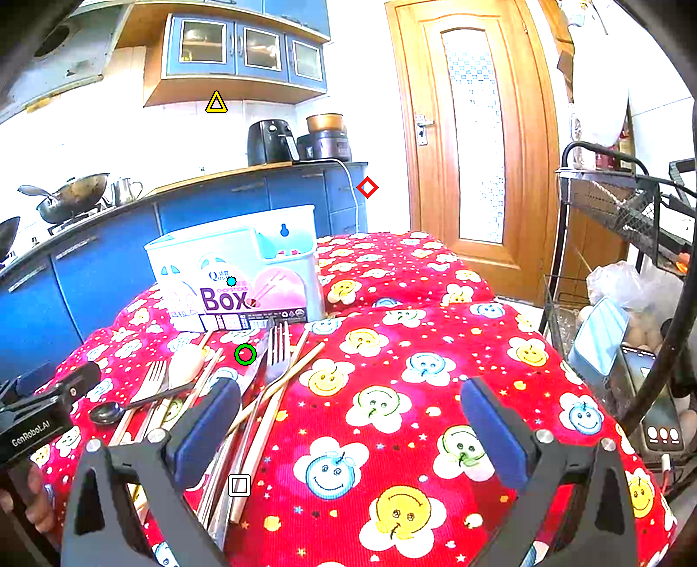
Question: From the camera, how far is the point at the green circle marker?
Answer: The camera's distance to the point at the green circle marker comes out to 221 mm.

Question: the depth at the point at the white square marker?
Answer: The point at the white square marker has a depth from the camera of 108 mm.

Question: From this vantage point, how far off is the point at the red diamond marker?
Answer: The z-distance from the camera to the point at the red diamond marker is 1572 mm.

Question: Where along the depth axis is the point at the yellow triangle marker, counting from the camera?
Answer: Measured from the camera, the point at the yellow triangle marker is 1042 mm away.

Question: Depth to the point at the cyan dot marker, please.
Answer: The point at the cyan dot marker has a depth from the camera of 239 mm.

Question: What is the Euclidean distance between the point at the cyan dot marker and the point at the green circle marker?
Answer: The Euclidean distance from the point at the cyan dot marker to the point at the green circle marker measures 72 mm.

